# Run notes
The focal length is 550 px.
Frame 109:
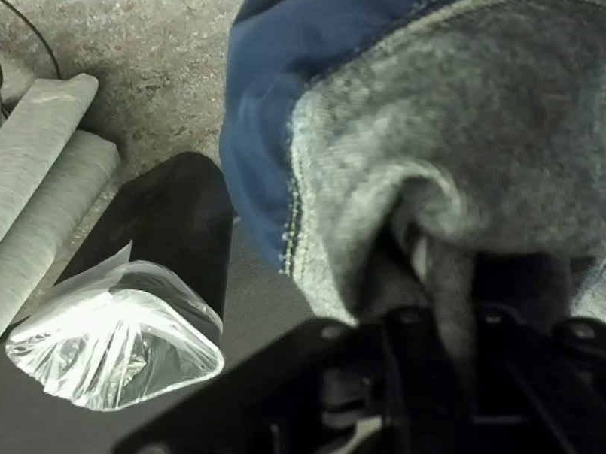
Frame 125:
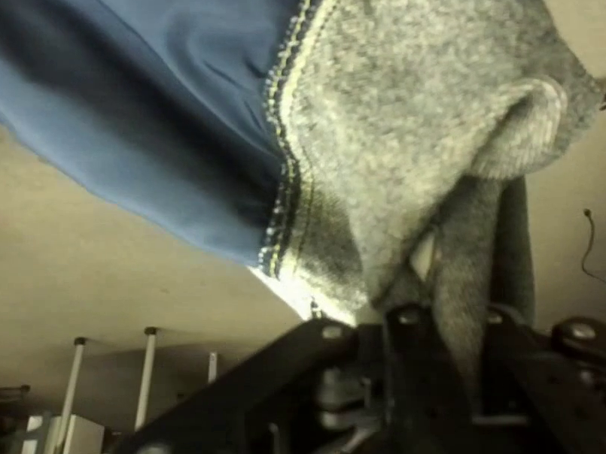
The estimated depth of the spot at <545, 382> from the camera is 96 mm.
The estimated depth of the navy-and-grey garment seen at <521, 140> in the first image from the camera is 138 mm.
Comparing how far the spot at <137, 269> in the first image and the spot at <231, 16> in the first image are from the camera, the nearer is the spot at <137, 269> in the first image.
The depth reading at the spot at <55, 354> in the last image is 3756 mm.
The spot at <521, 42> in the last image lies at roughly 130 mm from the camera.
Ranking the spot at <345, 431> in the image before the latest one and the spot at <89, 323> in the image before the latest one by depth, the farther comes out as the spot at <89, 323> in the image before the latest one.
